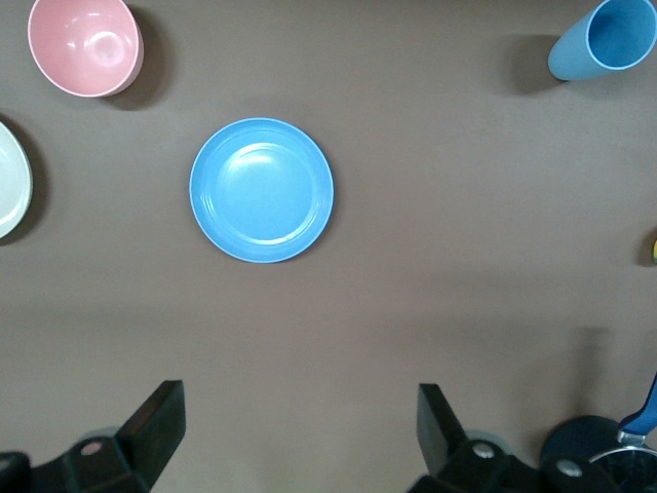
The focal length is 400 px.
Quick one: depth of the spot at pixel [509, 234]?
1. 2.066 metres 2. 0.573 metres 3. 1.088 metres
2
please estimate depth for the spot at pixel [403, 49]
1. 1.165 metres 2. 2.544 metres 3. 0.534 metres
3
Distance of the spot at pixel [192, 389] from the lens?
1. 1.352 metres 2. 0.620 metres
2
